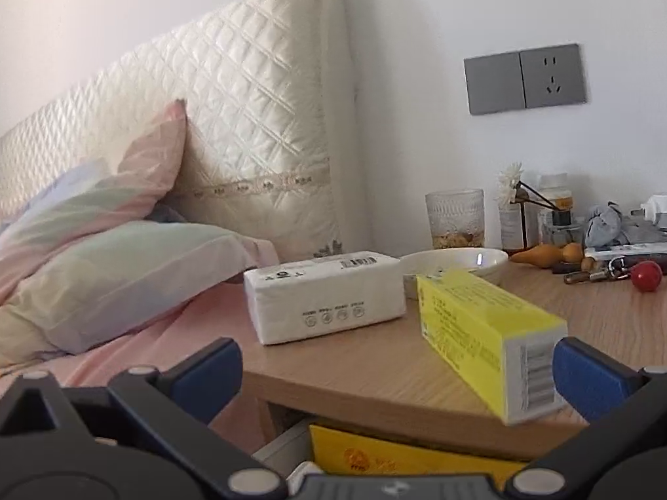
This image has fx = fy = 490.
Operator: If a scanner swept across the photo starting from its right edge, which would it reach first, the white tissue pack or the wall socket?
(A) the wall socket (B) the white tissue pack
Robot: A
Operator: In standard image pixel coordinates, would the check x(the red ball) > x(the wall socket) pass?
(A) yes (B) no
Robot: A
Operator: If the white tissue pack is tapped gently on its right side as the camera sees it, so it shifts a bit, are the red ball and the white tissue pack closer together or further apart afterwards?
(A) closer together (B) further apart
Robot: B
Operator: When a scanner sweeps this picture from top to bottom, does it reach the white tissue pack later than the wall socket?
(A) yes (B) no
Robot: A
